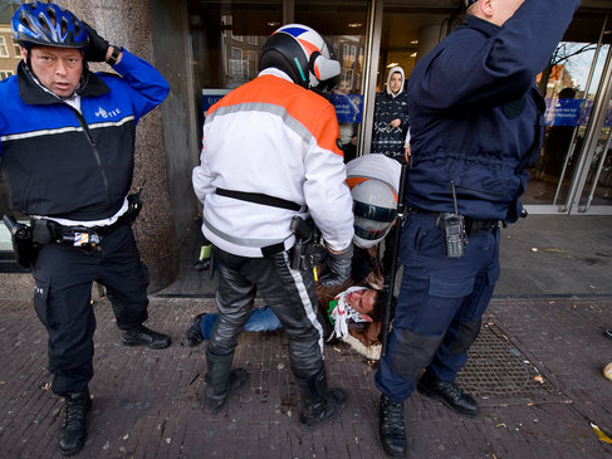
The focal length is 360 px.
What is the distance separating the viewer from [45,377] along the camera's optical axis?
2.67 m

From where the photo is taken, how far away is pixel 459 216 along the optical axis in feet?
6.00

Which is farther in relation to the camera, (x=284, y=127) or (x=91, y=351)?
(x=91, y=351)

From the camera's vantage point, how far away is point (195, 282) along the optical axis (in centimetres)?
407

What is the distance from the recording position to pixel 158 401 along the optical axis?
8.21 feet

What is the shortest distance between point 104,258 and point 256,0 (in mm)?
4755

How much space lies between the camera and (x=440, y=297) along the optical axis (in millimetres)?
1940

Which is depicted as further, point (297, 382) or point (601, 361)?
point (601, 361)

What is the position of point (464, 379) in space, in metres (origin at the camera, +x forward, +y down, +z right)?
(2.85, 1.14, 1.20)

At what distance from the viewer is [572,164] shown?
6.49 meters

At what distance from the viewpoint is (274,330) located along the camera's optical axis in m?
3.18

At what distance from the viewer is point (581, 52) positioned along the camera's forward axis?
5.97 metres

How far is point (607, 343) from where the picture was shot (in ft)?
10.8

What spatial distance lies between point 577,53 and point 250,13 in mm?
5217

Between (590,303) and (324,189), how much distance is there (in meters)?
3.68

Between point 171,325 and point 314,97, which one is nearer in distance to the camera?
point 314,97

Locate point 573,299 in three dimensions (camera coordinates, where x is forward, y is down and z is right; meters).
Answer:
(3.95, 0.74, 2.80)

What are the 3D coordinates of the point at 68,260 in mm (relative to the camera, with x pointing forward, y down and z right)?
(2075, 184, -1397)

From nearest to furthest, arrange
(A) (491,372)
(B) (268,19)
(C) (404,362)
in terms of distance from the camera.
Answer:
1. (C) (404,362)
2. (A) (491,372)
3. (B) (268,19)

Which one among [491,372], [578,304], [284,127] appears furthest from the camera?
[578,304]

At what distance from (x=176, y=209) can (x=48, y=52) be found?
3305 mm

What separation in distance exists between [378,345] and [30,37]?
2937 mm

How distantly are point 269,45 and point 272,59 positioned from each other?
0.26 ft
